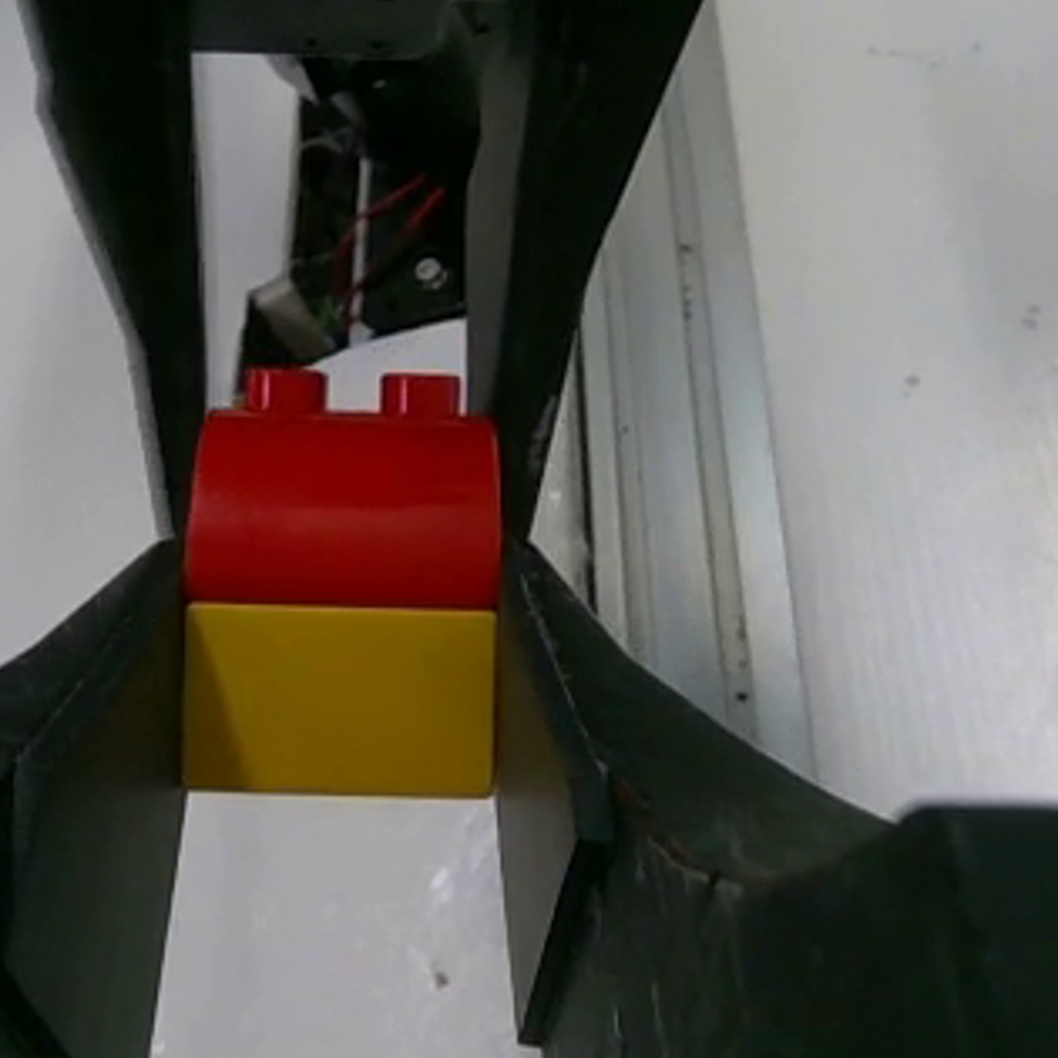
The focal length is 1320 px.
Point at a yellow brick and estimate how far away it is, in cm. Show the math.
Position in the image: (310, 696)
Endpoints: (337, 790), (342, 608)
Apparent size = sqrt((342 - 337)^2 + (790 - 608)^2) = 182 px
Real size ≈ 1.9 cm
Depth = focal length * real size / apparent size = 1320 * 1.9 / 182 = 13.8 cm
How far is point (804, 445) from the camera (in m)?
0.422
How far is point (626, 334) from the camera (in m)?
0.479
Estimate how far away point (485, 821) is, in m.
0.401
